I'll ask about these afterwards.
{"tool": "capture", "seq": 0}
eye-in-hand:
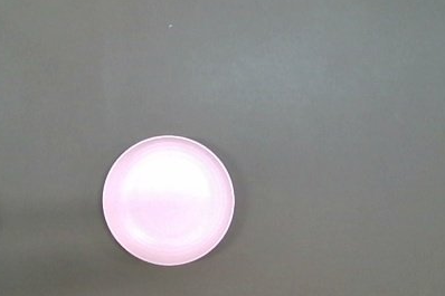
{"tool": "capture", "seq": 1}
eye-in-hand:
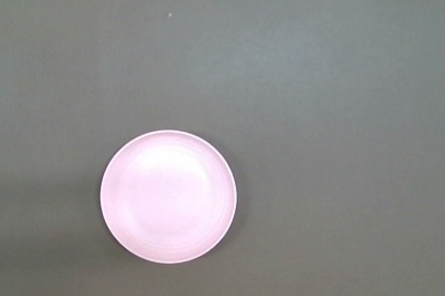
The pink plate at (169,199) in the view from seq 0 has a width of 20 centimetres.
